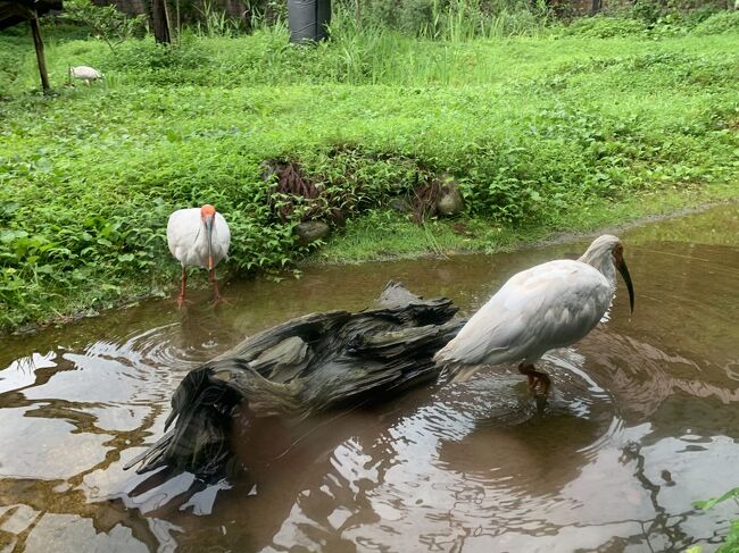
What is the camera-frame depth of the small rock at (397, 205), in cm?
687.1
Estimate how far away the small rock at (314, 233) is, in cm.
633.2
